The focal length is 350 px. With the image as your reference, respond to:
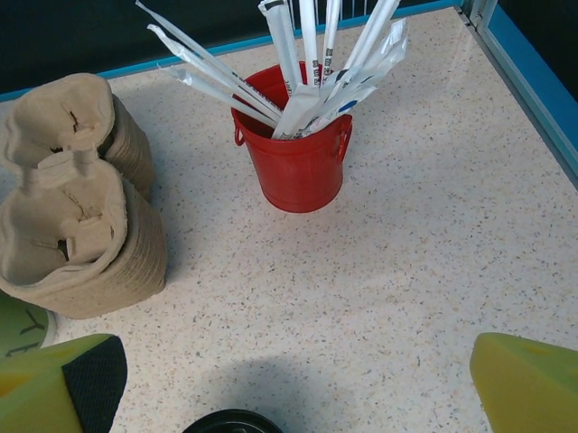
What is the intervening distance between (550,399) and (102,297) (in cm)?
28.6

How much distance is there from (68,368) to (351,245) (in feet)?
0.98

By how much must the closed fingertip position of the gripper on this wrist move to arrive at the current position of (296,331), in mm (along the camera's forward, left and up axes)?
(224, -4, -65)

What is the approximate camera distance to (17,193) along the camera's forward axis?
11.10 inches

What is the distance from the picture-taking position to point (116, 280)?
0.871ft

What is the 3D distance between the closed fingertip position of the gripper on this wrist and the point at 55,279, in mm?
226

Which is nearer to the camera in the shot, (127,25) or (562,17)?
(562,17)

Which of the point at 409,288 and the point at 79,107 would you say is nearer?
the point at 409,288

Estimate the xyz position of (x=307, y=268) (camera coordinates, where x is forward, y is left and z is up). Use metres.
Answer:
(0.345, -0.017, -0.047)

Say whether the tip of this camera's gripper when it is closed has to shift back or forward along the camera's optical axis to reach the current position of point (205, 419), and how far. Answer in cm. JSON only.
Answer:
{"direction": "forward", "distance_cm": 14.2}

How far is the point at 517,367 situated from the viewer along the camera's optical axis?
0.245 ft

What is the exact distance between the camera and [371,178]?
385 millimetres

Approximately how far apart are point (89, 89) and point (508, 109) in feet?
1.48

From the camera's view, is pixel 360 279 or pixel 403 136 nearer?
pixel 360 279

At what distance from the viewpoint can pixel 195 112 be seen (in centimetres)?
46.6

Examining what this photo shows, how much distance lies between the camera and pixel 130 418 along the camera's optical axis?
299mm

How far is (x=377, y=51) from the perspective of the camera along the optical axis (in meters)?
0.20

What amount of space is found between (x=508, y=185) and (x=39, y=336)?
1.570 feet

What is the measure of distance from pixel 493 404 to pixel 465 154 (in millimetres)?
353

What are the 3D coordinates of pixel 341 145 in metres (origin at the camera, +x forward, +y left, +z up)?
(0.305, -0.044, 0.064)

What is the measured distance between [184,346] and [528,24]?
1.875 feet

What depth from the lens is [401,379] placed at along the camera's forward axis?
28.9 cm

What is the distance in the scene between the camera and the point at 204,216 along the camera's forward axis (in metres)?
0.39

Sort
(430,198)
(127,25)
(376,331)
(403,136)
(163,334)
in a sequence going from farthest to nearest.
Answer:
(127,25)
(403,136)
(430,198)
(163,334)
(376,331)

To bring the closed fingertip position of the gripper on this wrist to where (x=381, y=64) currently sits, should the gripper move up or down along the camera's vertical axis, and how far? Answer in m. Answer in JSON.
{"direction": "up", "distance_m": 0.121}

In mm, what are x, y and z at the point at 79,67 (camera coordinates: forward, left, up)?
(538, 324, 236)

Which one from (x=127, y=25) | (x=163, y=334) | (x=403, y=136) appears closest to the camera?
(x=163, y=334)
